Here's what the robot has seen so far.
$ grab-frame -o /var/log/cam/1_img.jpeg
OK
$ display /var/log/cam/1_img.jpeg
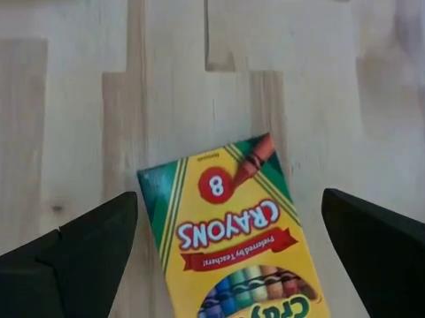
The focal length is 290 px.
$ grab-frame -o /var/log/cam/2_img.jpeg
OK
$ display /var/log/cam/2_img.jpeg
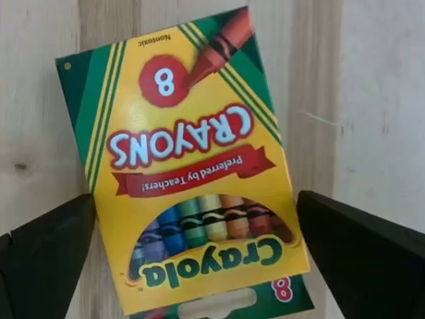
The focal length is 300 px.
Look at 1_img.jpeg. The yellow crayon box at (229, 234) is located 3.6 cm from the end effector's fingertips.
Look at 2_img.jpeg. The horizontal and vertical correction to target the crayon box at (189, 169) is 0.5 cm to the left and 1.6 cm up.
